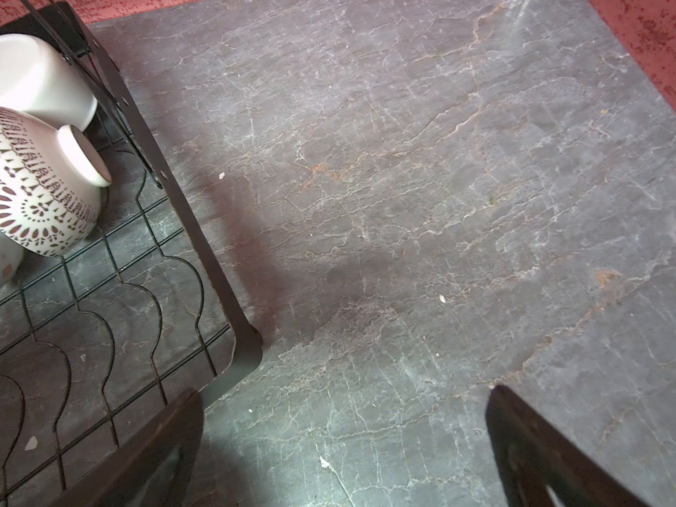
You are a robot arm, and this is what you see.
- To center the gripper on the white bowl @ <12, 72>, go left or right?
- Left.
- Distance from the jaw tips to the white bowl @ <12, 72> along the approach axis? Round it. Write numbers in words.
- Twenty-three centimetres.
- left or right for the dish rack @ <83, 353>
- Left.
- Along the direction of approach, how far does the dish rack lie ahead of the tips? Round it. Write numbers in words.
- Twelve centimetres.
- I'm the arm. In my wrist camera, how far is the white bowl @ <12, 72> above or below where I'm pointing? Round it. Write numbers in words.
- Up: nine centimetres.
